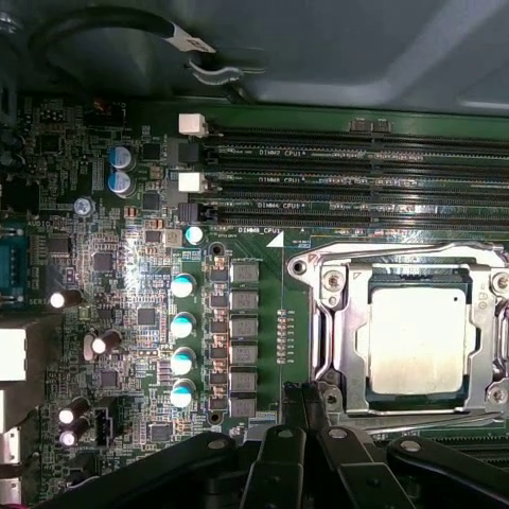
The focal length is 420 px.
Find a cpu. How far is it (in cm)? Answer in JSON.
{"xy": [419, 341], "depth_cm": 16.6}
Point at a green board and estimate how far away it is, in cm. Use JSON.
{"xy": [134, 276], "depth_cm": 16.3}
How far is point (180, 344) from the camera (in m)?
0.165
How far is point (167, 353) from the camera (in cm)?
16.5
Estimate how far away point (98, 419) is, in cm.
15.4
